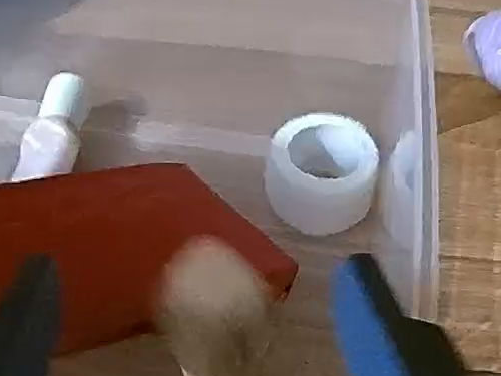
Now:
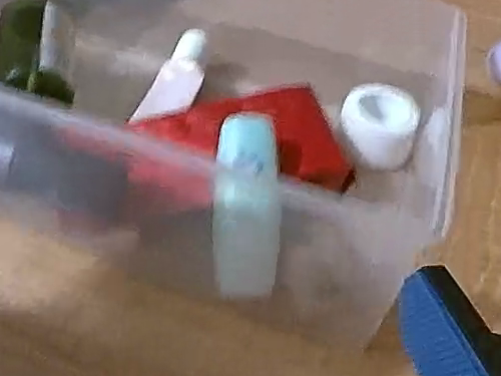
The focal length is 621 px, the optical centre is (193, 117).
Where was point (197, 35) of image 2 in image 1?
[68, 80]
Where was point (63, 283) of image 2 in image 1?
out of view
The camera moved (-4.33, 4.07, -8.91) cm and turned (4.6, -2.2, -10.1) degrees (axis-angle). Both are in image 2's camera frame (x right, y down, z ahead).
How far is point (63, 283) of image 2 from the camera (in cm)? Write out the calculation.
Match in image 1: out of view, so can't triangulate
Depth ≈ 23.9 cm
